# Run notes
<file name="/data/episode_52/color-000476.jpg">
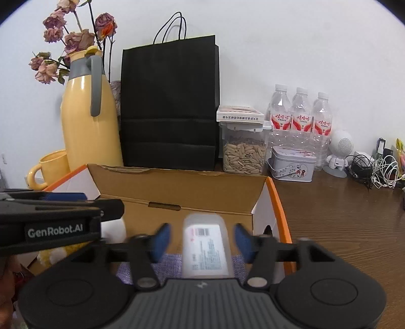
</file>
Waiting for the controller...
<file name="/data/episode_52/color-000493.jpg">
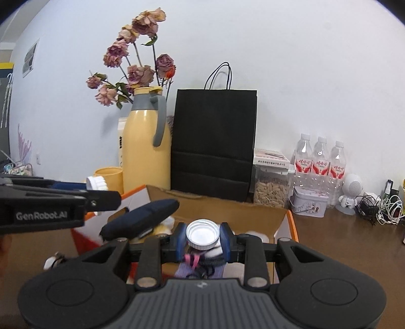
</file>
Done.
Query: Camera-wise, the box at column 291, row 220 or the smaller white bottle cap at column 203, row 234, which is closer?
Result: the smaller white bottle cap
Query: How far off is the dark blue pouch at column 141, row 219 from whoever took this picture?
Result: 10.0 in
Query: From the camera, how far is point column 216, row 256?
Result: 11.1 in
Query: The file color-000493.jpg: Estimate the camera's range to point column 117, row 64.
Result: 19.9 in
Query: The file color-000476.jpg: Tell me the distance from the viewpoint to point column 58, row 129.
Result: 24.8 in
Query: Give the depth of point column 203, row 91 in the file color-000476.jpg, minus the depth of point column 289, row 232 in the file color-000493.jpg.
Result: 3.8 in
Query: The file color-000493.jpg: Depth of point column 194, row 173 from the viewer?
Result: 23.0 in
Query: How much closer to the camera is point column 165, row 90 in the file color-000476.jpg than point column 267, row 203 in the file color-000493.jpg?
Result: 4.5 in
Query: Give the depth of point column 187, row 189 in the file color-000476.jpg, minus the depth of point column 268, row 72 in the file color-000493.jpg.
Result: -9.2 in
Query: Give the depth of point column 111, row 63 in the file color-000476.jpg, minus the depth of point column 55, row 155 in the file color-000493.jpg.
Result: -20.6 in
